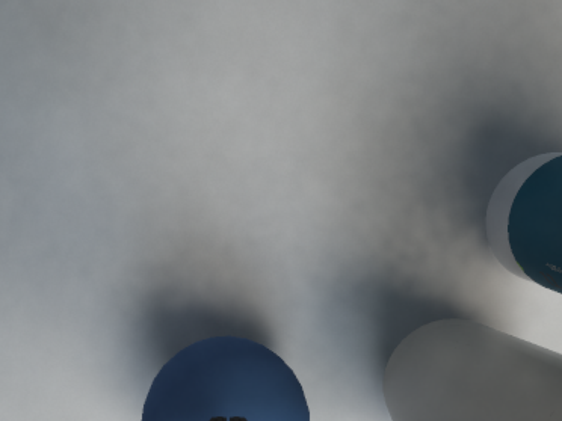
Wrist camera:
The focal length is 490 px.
Q: What's the front-to-back distance from the ball at (225, 391) to pixel (49, 169), relative to the camera?
[1] 0.021 metres
[2] 0.012 metres
[3] 0.035 metres
A: 3
Q: If you measured straight from pixel (419, 136) to the ball at (225, 391) with a ruler, what would you get?
[1] 0.344 metres
[2] 0.114 metres
[3] 0.238 metres
[4] 0.165 metres
A: 2
Q: How far apart, point to point, are pixel (171, 129) and pixel (49, 169)?
[1] 0.073 metres
[2] 0.113 metres
[3] 0.048 metres
A: 3
